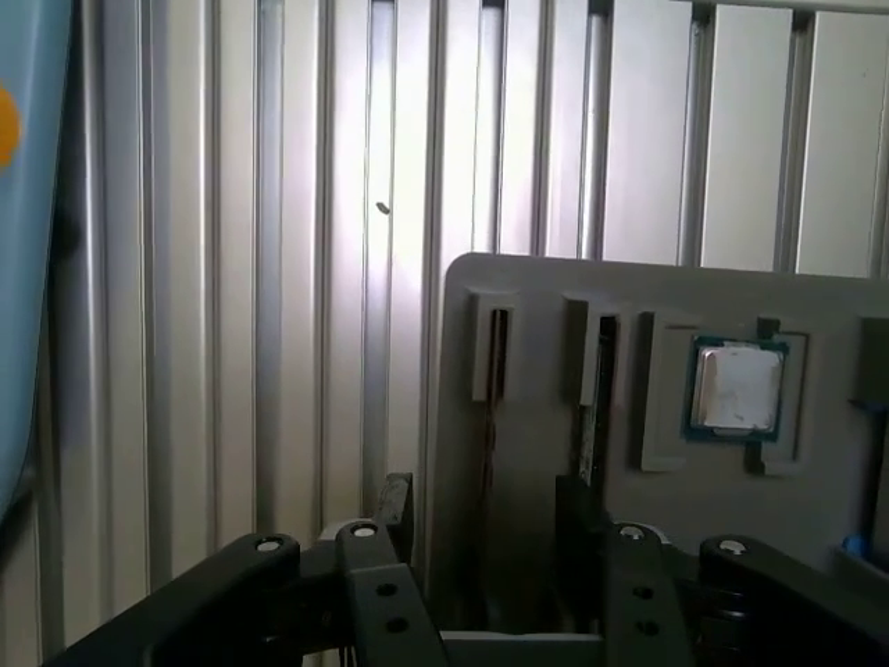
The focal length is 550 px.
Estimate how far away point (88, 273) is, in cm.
19.5
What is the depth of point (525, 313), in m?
0.198
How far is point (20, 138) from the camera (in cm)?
16.0
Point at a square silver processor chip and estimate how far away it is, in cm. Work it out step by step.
Location: (736, 399)
Edge pixels: (732, 433), (742, 343)
Size in the image = sqrt((742 - 732)^2 + (433 - 343)^2) = 91 px
True size: about 3.3 cm
Distance from the camera = focal length * true size / size in the image = 550 * 3.3 / 91 = 19.9 cm
